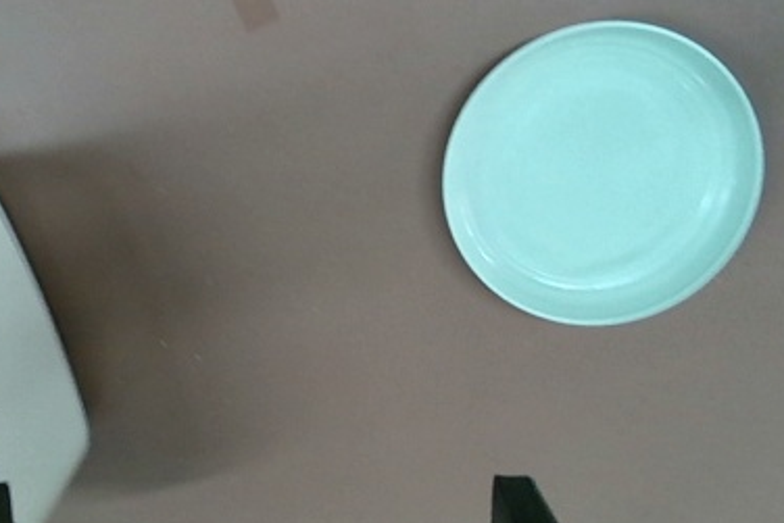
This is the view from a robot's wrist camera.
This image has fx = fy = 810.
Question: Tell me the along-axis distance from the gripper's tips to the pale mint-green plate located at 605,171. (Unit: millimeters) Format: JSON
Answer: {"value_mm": 367}

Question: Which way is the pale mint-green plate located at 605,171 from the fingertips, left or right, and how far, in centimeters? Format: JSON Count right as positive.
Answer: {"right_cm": 20.3}

